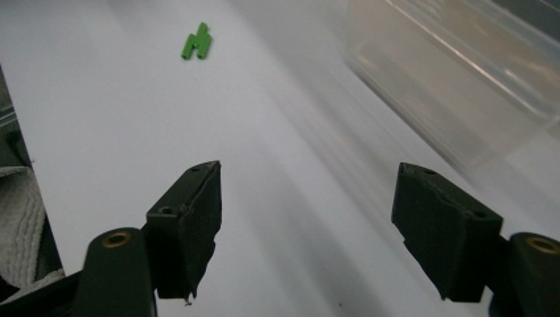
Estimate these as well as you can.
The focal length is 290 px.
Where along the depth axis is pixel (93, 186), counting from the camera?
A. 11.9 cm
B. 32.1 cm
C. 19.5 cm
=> C.
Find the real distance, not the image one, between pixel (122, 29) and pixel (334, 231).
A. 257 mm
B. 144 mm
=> A.
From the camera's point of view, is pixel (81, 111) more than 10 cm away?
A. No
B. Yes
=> B.
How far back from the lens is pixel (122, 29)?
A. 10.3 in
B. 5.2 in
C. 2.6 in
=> A.
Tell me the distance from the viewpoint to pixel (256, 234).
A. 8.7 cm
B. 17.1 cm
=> B.
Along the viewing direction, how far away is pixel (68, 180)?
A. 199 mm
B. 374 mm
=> A.
